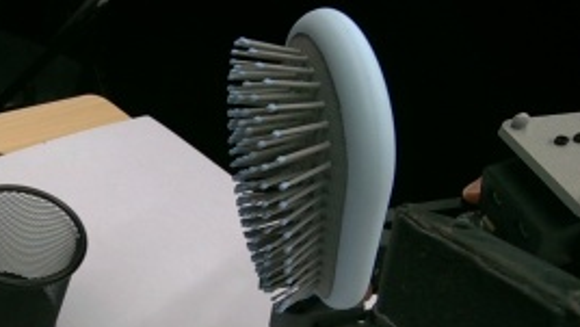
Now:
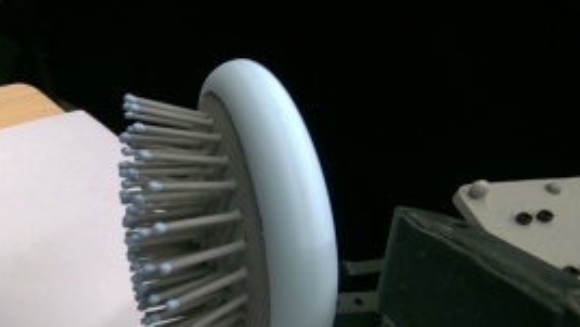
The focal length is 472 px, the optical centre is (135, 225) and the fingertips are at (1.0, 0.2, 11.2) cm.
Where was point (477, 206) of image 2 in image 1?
[519, 135]
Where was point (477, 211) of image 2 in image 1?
[519, 138]
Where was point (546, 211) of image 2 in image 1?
out of view
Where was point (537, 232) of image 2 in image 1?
[573, 150]
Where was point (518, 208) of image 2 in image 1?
[556, 133]
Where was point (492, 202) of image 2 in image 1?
[532, 130]
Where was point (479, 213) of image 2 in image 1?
[520, 139]
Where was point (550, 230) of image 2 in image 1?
out of view
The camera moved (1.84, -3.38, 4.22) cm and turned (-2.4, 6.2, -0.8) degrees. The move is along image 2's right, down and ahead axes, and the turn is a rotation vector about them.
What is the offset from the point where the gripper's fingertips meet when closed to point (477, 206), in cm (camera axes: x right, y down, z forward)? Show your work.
In image 1: (519, 135)
Lens distortion: small
Corrected for the turn = (519, 135) rotated by (2.4, -6.2, 0.8) degrees = (445, 127)
Parallax in y = 127 − 206 = -79 px
Pixels from centre = 127 − 225 = -98 px
Depth = (focal length × move down − pixels from centre × move ahead) ÷ parallax = (472 × (-3.38) − (-98) × 4.22) ÷ (-79) = (-1595.36 − (-413.56)) ÷ (-79) = -1181.8 ÷ (-79) = 15.0 cm
Right of the camera ≈ 11.0 cm
Down from the camera ≈ -0.6 cm
Offset = (right, down, depth) − fingertips = (11.0, -0.6, 15.0) − (1.0, 0.2, 11.2) = (10.0, -0.8, 3.8) cm
Between the fingers? no
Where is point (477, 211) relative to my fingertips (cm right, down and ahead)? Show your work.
In image 1: (519, 138)
Lens distortion: small
Corrected for the turn = (519, 138) rotated by (2.4, -6.2, 0.8) degrees = (444, 130)
Parallax in y = 130 − 211 = -81 px
Pixels from centre = 130 − 225 = -95 px
Depth = (focal length × move down − pixels from centre × move ahead) ÷ parallax = (472 × (-3.38) − (-95) × 4.22) ÷ (-81) = (-1595.36 − (-400.9)) ÷ (-81) = -1194.46 ÷ (-81) = 14.7 cm
Right of the camera ≈ 10.8 cm
Down from the camera ≈ -0.5 cm
Offset = (right, down, depth) − fingertips = (10.8, -0.5, 14.7) − (1.0, 0.2, 11.2) = (9.8, -0.7, 3.5) cm
Between the fingers? no
